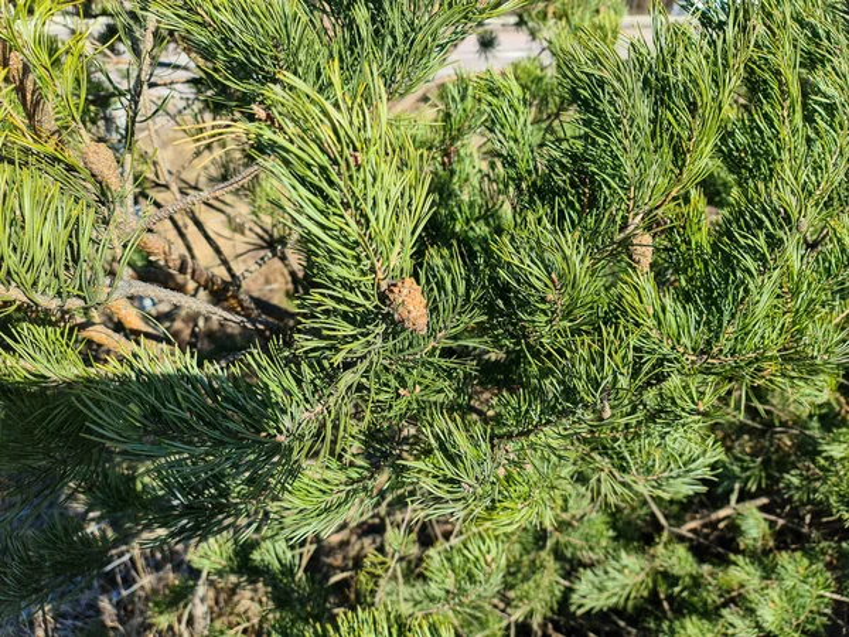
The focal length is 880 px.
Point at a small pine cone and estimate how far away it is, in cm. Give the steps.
Location: (408, 305)
Edges: (396, 280), (422, 333)
Apparent span = √((422 − 396)² + (333 − 280)²) = 59 px
Actual span ≈ 3.7 cm
Distance = focal length × actual span ÷ apparent span = 880 × 3.7 ÷ 59 = 55.2 cm
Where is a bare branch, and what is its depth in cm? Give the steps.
Location: (201, 197)
Edges: (142, 225), (261, 169)
Apparent span = √((261 − 142)² + (225 − 169)²) = 132 px
Actual span ≈ 10.8 cm
Distance = focal length × actual span ÷ apparent span = 880 × 10.8 ÷ 132 = 72.0 cm
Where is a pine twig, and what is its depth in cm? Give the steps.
Location: (181, 302)
Edges: (119, 283), (258, 324)
Apparent span = √((258 − 119)² + (324 − 283)²) = 145 px
Actual span ≈ 11.2 cm
Distance = focal length × actual span ÷ apparent span = 880 × 11.2 ÷ 145 = 68.0 cm
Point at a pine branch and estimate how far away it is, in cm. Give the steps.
Location: (135, 115)
Edges: (126, 222), (149, 16)
Apparent span = √((149 − 126)² + (222 − 16)²) = 207 px
Actual span ≈ 16.3 cm
Distance = focal length × actual span ÷ apparent span = 880 × 16.3 ÷ 207 = 69.3 cm
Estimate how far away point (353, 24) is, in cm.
64.9
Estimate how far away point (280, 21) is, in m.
0.592
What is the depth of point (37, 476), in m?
0.715
